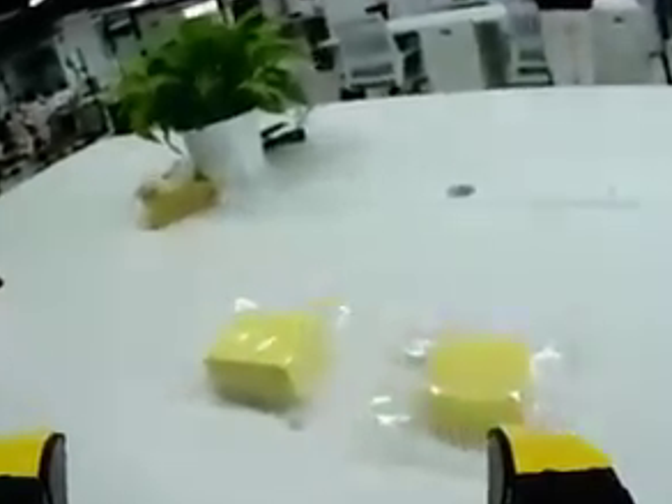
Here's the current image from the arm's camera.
(1) If I tell someone to run a cable straight from the camera to one object, which needs less cable, the potted plant or the yellow silicone block at 268,357?
Solution: the yellow silicone block
(2) Should the photographer's focus distance for the potted plant be set farther or nearer compared with that for the yellow silicone block at 268,357?
Solution: farther
(3) If a printer prints this photo starting from its bottom edge, which of the yellow silicone block at 268,357 or the potted plant gets printed first?
Solution: the yellow silicone block
(4) If the potted plant must leave the photo by the nearest side, which way does it travel, right or left?
Solution: left
